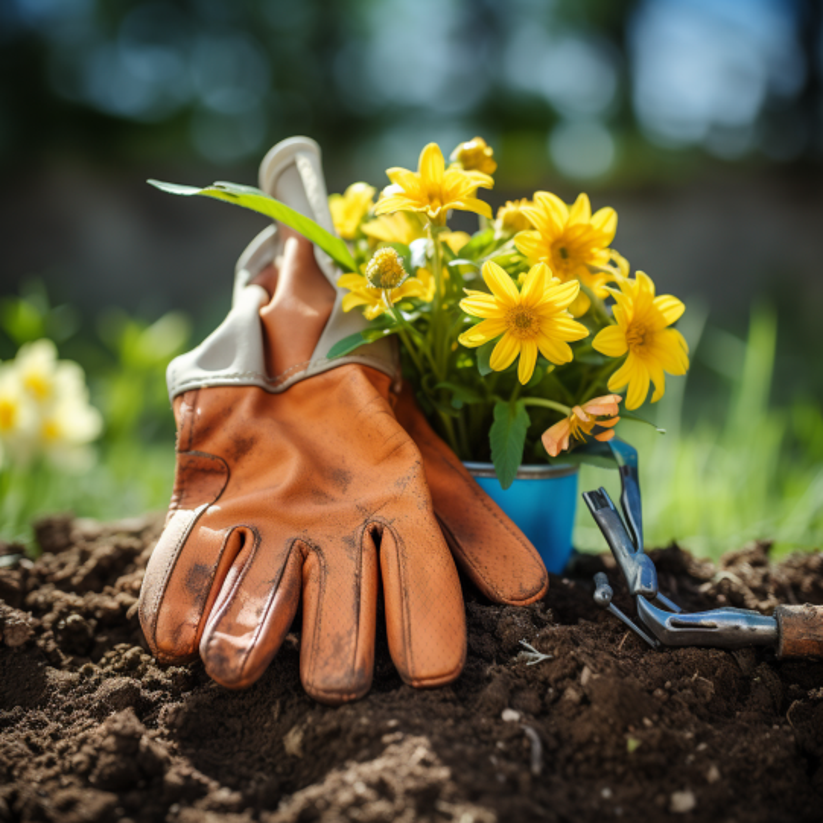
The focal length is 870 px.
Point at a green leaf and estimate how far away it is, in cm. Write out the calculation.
Pixel: (271, 212)
Opposite edges: (149, 180), (356, 265)
Span in the image = sqrt((356 - 149)^2 + (265 - 180)^2) = 224 px
Real span ≈ 10.0 cm
Depth = focal length * real span / span in the image = 870 * 10.0 / 224 = 38.8 cm
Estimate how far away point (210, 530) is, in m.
0.370
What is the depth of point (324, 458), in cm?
39.7
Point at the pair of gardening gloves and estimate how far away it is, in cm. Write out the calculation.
Pixel: (314, 489)
Opposite edges: (263, 160), (359, 694)
Span in the image = sqrt((359 - 263)^2 + (694 - 160)^2) = 543 px
Real span ≈ 23.8 cm
Depth = focal length * real span / span in the image = 870 * 23.8 / 543 = 38.1 cm
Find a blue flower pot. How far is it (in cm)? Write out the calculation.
Pixel: (537, 505)
Opposite edges: (490, 463), (571, 552)
Span in the image = sqrt((571 - 490)^2 + (552 - 463)^2) = 120 px
Real span ≈ 5.8 cm
Depth = focal length * real span / span in the image = 870 * 5.8 / 120 = 42.0 cm
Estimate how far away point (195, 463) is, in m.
0.397
